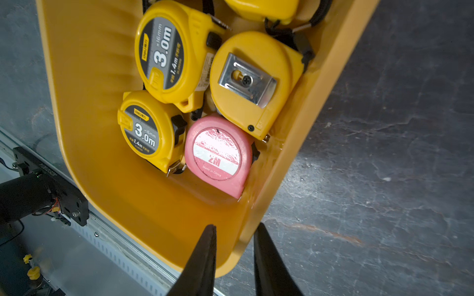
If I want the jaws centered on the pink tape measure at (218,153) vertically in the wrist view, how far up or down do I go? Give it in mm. Up by 22 millimetres
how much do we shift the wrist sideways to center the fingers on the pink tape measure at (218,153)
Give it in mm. Left by 14 millimetres
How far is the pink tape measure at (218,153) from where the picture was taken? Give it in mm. 133 millimetres
